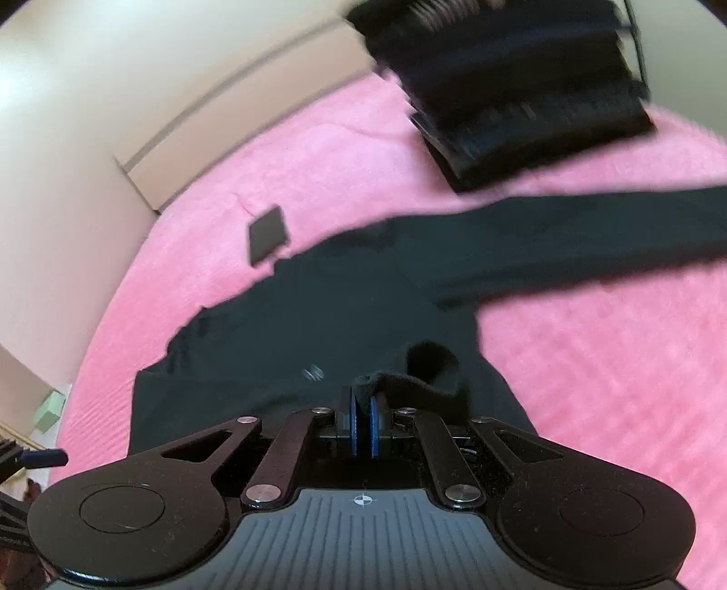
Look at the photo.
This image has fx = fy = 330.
Estimate the distance between the camera and point (617, 256). -> 0.172m
Between point (594, 249) and point (578, 132), what's the distance? -> 0.205m
How far is point (594, 249) from where the picture was taken? -> 0.175m
